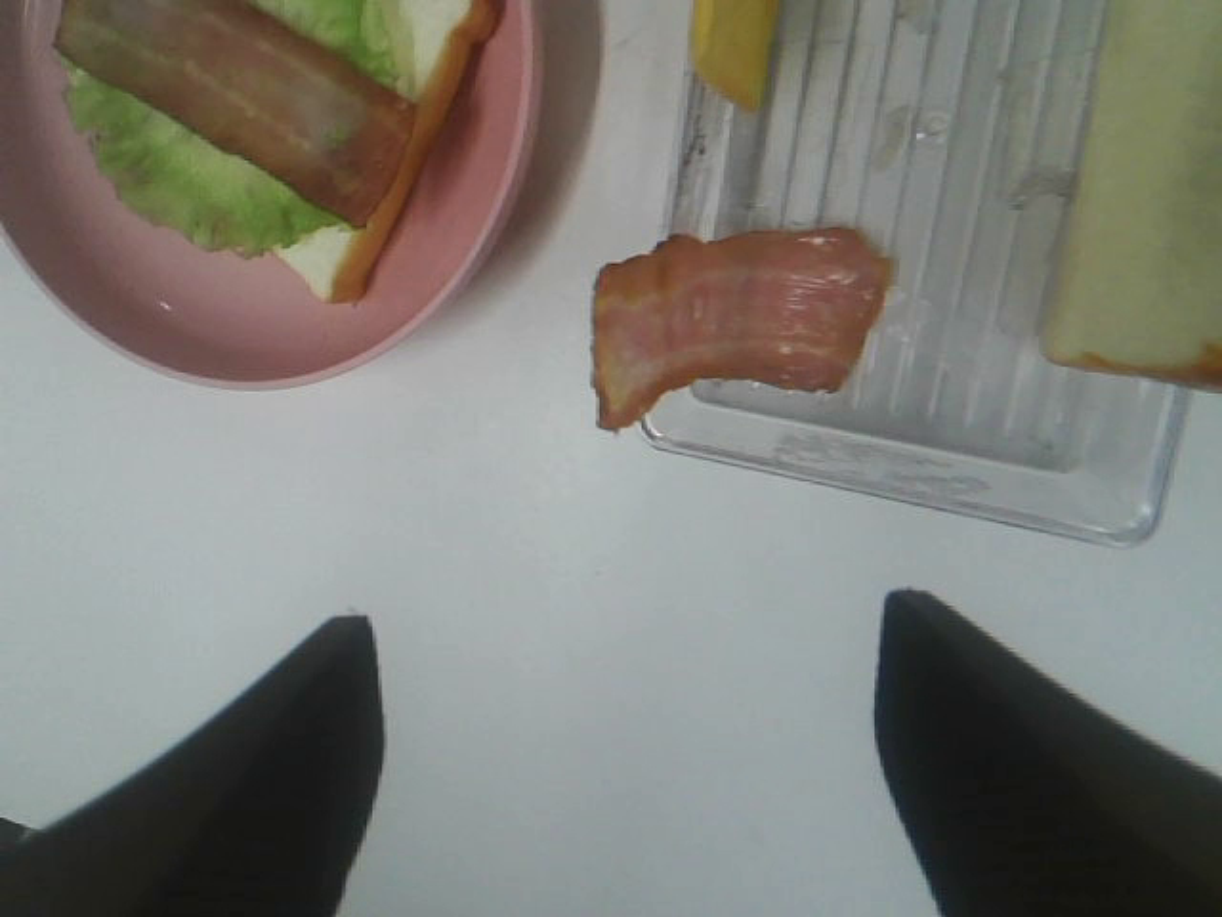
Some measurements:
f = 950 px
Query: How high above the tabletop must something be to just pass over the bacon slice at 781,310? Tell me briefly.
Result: Its top is 9.1 cm up.
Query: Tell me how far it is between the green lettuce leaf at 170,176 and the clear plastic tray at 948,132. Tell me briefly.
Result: About 24.1 cm, straight-line.
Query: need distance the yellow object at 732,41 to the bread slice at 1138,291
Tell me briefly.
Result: They're about 12.0 cm apart.
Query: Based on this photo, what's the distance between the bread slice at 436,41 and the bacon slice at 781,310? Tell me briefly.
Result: The distance is about 12.9 cm.
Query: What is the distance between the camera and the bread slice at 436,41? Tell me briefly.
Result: It's about 28.3 cm away.
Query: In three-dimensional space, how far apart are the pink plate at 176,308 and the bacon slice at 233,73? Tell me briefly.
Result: 8.6 cm
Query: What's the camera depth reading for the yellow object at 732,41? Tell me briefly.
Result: 25.7 cm.
